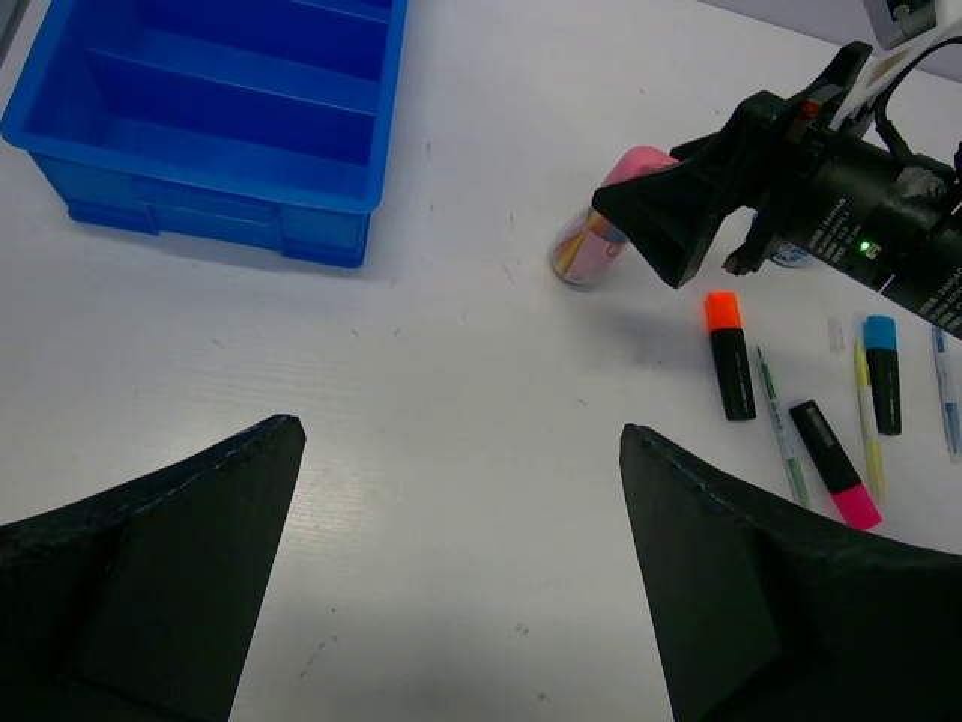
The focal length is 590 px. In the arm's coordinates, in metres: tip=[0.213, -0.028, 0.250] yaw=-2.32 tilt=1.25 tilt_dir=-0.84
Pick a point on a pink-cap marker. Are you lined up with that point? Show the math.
Pink-cap marker: at (837, 465)
Spot straight below the gripper: (368, 523)
Error right in the picture ≈ 0.355 m
Error up in the picture ≈ 0.053 m
Picture right, in the arm's axes = (cos(yaw), sin(yaw)) = (cos(-2.32), sin(-2.32)) = (-0.681, -0.732)
Picture up, in the arm's axes = (-sin(yaw), cos(yaw)) = (0.732, -0.681)
Move = error right · picture right + error up · picture up = 0.355 · (-0.681, -0.732) + 0.053 · (0.732, -0.681) = (-0.203, -0.296) m
New position = tip + move = (0.213, -0.028) + (-0.203, -0.296) = (0.010, -0.324) m
Length of the move = √((-0.203)² + (-0.296)²) = 0.359 m
Lined up (within 0.02 m)? 0.359 ≥ 0.02, so no
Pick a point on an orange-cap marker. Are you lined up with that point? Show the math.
Orange-cap marker: at (732, 357)
Spot straight below the gripper: (368, 523)
Error right in the picture ≈ 0.271 m
Error up in the picture ≈ 0.133 m
Picture right, in the arm's axes = (cos(yaw), sin(yaw)) = (cos(-2.32), sin(-2.32)) = (-0.681, -0.732)
Picture up, in the arm's axes = (-sin(yaw), cos(yaw)) = (0.732, -0.681)
Move = error right · picture right + error up · picture up = 0.271 · (-0.681, -0.732) + 0.133 · (0.732, -0.681) = (-0.087, -0.289) m
New position = tip + move = (0.213, -0.028) + (-0.087, -0.289) = (0.126, -0.317) m
Length of the move = √((-0.087)² + (-0.289)²) = 0.302 m
Lined up (within 0.02 m)? 0.302 ≥ 0.02, so no
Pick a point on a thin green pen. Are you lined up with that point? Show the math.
Thin green pen: at (780, 429)
Spot straight below the gripper: (368, 523)
Error right in the picture ≈ 0.317 m
Error up in the picture ≈ 0.082 m
Picture right, in the arm's axes = (cos(yaw), sin(yaw)) = (cos(-2.32), sin(-2.32)) = (-0.681, -0.732)
Picture up, in the arm's axes = (-sin(yaw), cos(yaw)) = (0.732, -0.681)
Move = error right · picture right + error up · picture up = 0.317 · (-0.681, -0.732) + 0.082 · (0.732, -0.681) = (-0.156, -0.288) m
New position = tip + move = (0.213, -0.028) + (-0.156, -0.288) = (0.057, -0.316) m
Length of the move = √((-0.156)² + (-0.288)²) = 0.328 m
Lined up (within 0.02 m)? 0.328 ≥ 0.02, so no
